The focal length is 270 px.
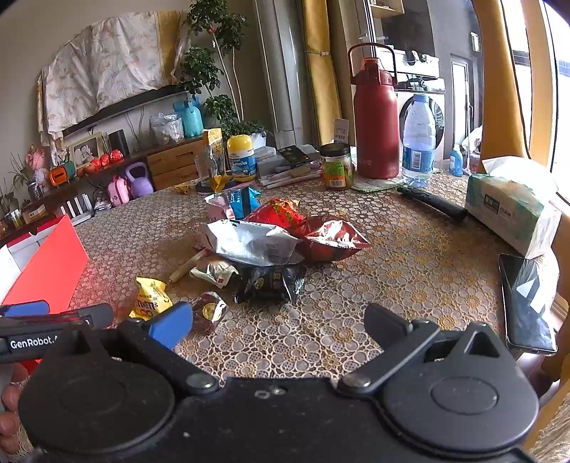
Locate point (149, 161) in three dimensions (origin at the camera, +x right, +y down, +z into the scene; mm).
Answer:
(-845, -521, 1510)

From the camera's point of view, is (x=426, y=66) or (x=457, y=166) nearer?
(x=426, y=66)

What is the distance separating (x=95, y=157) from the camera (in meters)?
1.593

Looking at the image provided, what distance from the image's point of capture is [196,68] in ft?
4.469

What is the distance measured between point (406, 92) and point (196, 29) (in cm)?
148.2

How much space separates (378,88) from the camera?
43.8 cm

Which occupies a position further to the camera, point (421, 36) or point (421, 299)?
point (421, 36)

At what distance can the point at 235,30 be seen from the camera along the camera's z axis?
130.4 cm

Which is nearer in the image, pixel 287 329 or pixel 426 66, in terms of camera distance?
pixel 287 329

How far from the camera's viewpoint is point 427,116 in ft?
1.342

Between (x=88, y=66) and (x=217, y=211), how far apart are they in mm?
1921

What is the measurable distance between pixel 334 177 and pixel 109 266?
1.479 ft

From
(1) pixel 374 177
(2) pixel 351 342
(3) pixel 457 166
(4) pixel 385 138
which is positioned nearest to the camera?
(2) pixel 351 342

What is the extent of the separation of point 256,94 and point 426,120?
61.64 inches

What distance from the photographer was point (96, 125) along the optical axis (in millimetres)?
1510

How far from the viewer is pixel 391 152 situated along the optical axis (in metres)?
0.504

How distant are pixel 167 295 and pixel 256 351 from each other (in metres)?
0.153

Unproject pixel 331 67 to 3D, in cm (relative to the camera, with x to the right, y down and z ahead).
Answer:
(31.4, -109.6, 138.1)

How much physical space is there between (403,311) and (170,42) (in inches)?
79.66

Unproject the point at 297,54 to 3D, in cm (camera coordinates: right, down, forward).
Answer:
(10.7, -119.5, 138.6)

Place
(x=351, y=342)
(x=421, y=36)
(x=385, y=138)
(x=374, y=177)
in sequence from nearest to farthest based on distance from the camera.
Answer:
(x=351, y=342) → (x=385, y=138) → (x=374, y=177) → (x=421, y=36)

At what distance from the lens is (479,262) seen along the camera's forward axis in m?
0.277

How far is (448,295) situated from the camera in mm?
247
